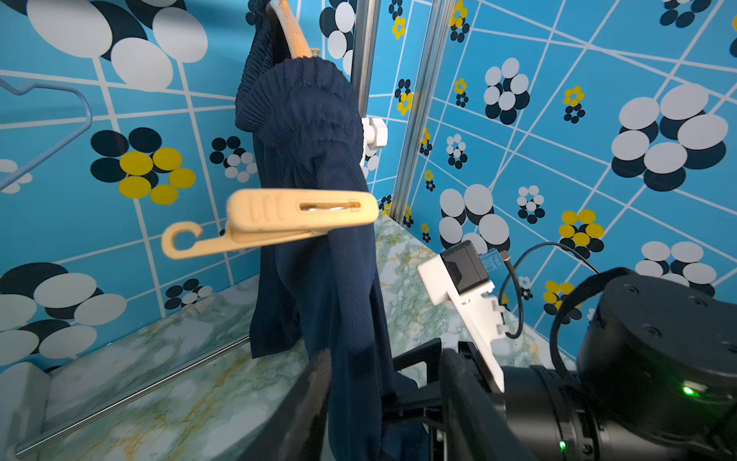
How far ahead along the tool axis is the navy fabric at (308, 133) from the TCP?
The navy fabric at (308, 133) is 134 mm ahead.

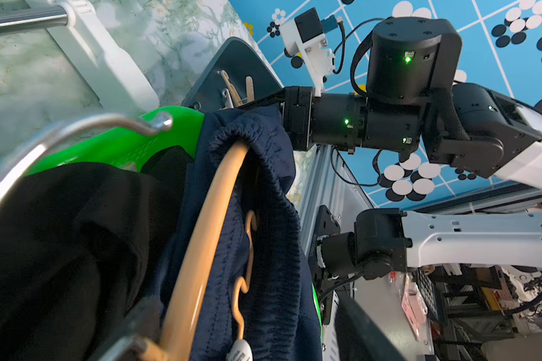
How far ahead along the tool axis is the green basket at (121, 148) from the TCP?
The green basket at (121, 148) is 119 mm ahead.

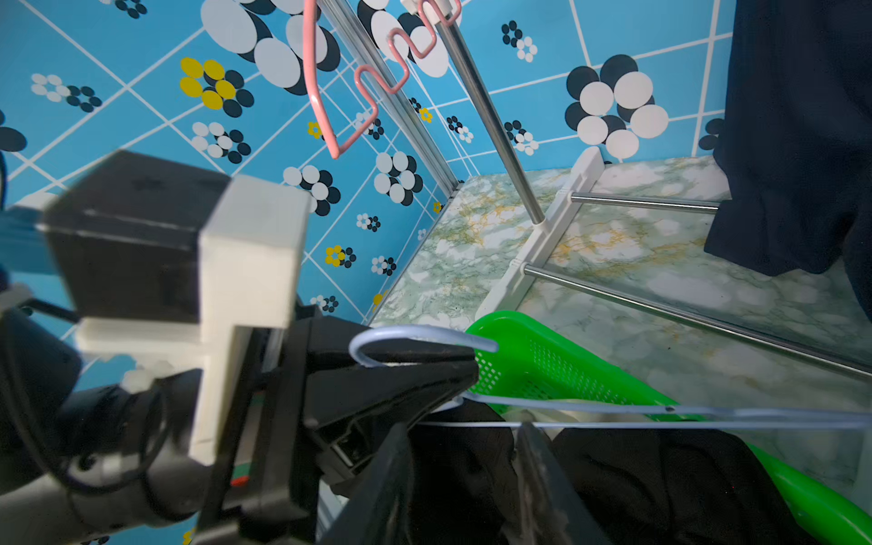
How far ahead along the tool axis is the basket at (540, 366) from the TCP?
The basket at (540, 366) is 232 mm ahead.

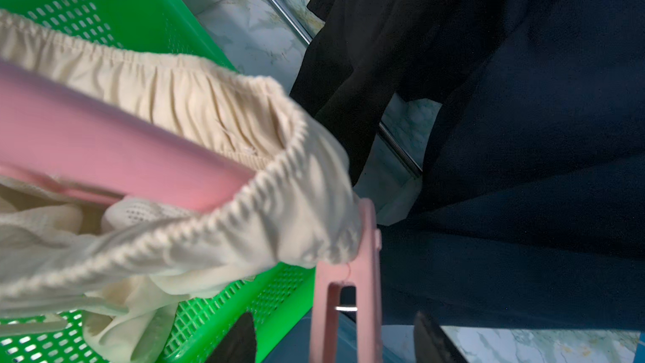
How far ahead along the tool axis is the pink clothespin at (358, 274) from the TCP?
The pink clothespin at (358, 274) is 7 mm ahead.

